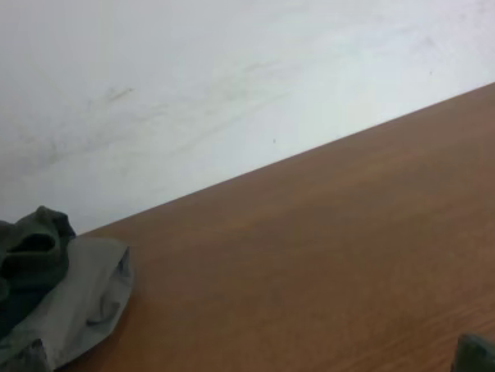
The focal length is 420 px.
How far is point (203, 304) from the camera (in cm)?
39.9
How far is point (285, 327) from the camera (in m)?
0.342
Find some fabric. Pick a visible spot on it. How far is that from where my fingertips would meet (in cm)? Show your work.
Where the fingertips would meet: pixel (249, 358), depth ≈ 9.5 cm
Fabric: pixel (71, 321), depth ≈ 35.0 cm
Forward = object depth − fingertip depth = 35.0 − 9.5 = 25.5 cm
Right of the fingertips ≈ -15.3 cm
Down from the fingertips ≈ 5.9 cm
Total distance = √(forward² + right² + down²) = √(25.5² + (-15.3)² + 5.9²) = 30.3 cm
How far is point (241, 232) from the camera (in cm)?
49.1
